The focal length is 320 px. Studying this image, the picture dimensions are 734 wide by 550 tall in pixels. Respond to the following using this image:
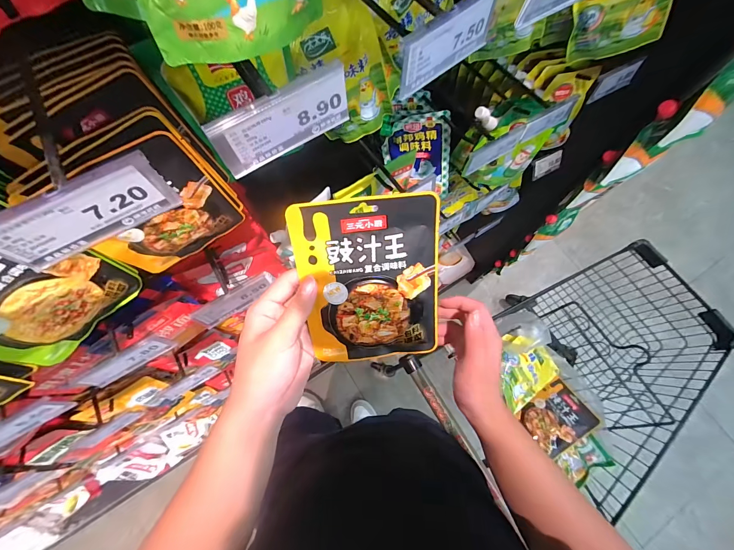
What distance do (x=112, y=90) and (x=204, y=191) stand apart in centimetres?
11.3

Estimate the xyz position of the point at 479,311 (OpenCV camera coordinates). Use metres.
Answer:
(0.126, 0.041, 0.355)

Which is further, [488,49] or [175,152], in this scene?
[488,49]

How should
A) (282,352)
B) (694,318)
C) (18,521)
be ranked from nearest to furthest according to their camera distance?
(282,352) → (694,318) → (18,521)

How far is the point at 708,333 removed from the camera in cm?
80.2

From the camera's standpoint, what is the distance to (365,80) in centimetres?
40.0

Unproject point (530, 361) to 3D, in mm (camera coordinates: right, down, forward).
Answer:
(371, 195, 717)

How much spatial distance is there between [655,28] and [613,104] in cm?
14.4

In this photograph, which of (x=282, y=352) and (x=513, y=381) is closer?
(x=282, y=352)

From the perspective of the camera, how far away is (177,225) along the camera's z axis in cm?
33.3

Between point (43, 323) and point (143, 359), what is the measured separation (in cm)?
11.2

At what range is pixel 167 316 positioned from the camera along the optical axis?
0.480 m

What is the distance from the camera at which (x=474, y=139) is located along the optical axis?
0.629 meters

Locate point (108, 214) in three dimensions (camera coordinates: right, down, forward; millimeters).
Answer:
(-166, -39, 203)

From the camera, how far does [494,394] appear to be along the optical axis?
356mm

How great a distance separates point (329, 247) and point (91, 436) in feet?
2.034

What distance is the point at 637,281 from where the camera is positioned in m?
0.915

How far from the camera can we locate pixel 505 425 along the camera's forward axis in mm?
351

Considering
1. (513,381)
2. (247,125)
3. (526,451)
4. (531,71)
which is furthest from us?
(513,381)

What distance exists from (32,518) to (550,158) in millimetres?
1887

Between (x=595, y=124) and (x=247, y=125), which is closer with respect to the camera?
(x=247, y=125)

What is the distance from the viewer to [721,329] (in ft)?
2.546

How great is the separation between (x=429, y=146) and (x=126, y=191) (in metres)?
0.531
